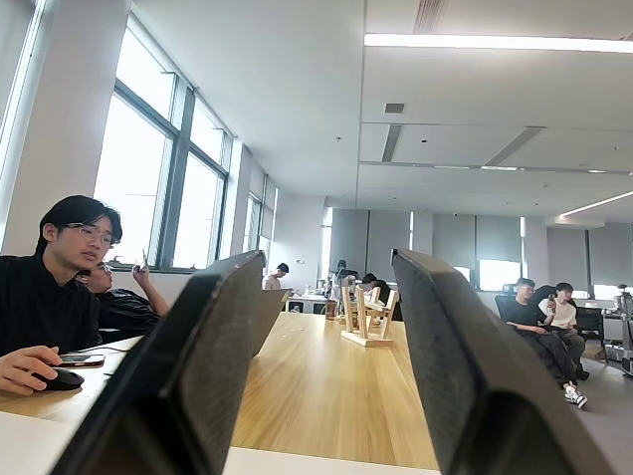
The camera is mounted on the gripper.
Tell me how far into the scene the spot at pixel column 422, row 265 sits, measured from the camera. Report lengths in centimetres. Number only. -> 8
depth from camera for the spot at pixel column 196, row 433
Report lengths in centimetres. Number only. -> 6
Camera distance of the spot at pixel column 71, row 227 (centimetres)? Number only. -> 93
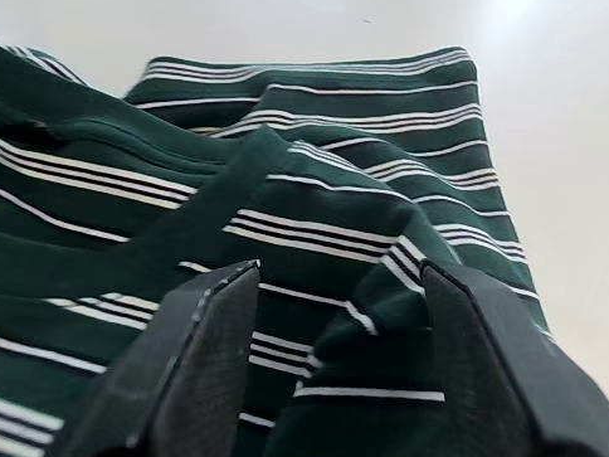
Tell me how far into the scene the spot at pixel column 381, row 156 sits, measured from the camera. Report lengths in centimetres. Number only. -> 15
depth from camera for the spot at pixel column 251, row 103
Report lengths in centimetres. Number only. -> 18
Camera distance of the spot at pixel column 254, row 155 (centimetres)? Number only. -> 14
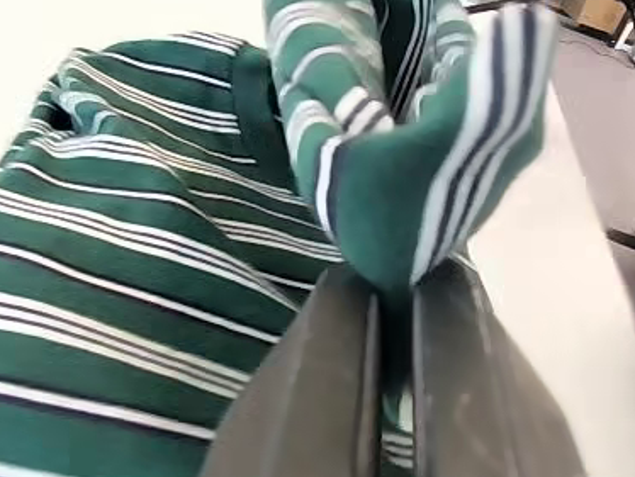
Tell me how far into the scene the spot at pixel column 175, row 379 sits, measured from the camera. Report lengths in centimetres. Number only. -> 14
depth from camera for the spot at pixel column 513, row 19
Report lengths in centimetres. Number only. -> 6
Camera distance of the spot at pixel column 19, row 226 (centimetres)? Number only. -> 16
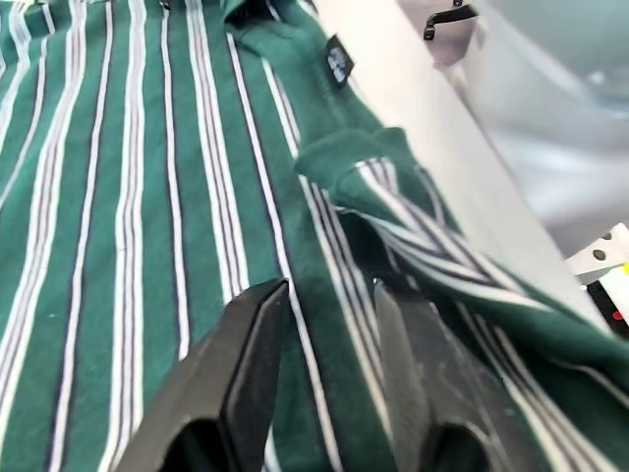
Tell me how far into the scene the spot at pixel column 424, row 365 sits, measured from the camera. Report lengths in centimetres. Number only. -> 6
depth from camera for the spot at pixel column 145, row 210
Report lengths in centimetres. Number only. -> 13
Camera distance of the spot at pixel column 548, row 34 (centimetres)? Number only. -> 8
